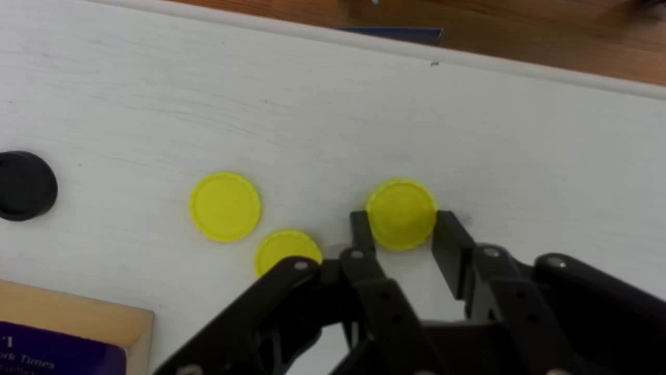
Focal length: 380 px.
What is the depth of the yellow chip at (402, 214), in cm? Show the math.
True size ≈ 3.3 cm
Endpoints: (393, 179), (412, 248)
Size in pixels = √((412 - 393)² + (248 - 179)²) = 72 px
Depth = focal length × true size / size in pixels = 380 × 3.3 / 72 = 17.4 cm
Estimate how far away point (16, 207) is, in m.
0.175
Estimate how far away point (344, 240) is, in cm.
17.7
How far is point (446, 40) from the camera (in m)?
0.787
